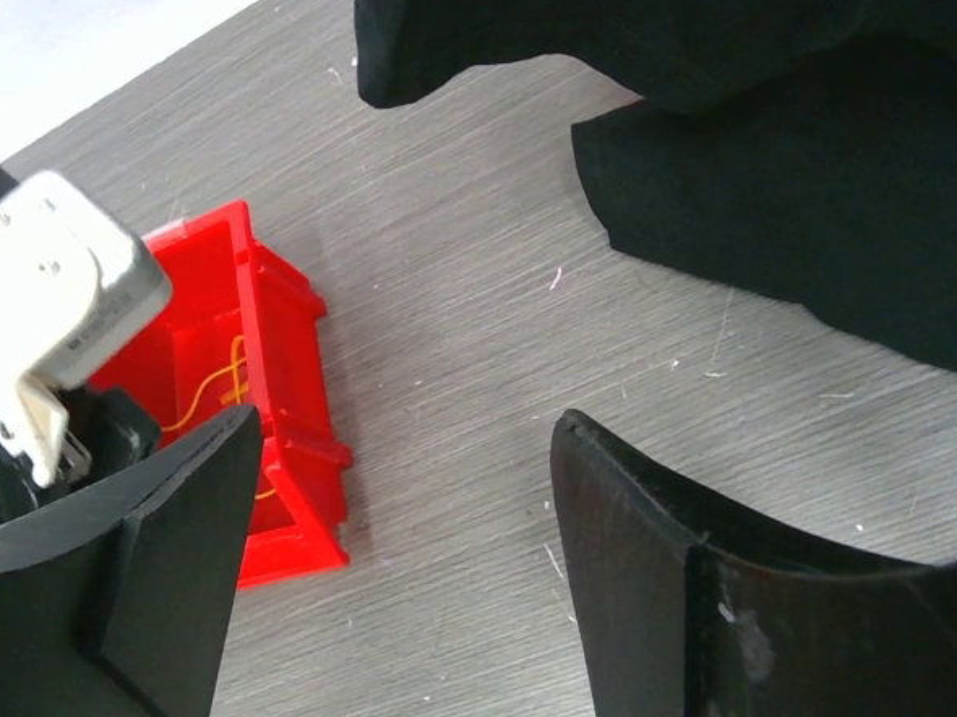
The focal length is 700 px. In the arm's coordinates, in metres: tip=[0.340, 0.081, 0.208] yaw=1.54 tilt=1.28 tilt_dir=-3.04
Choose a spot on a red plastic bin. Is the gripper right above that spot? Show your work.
Red plastic bin: at (273, 302)
Going straight down, the gripper lands at: (585, 526)
Gap right in the image ~ -0.134 m
Gap up in the image ~ 0.110 m
Image right, in the arm's axes = (cos(yaw), sin(yaw)) = (cos(1.54), sin(1.54)) = (0.031, 1.000)
Image up, in the arm's axes = (-sin(yaw), cos(yaw)) = (-1.000, 0.031)
Move = gap right * image right + gap up * image up = -0.134 * (0.031, 1.000) + 0.110 * (-1.000, 0.031) = (-0.114, -0.131) m
Target = tip + move = (0.340, 0.081) + (-0.114, -0.131) = (0.226, -0.050) m
Length of the move = sqrt((-0.114)**2 + (-0.131)**2) = 0.174 m
Lined up (within 0.02 m)? 0.174 >= 0.02, so no
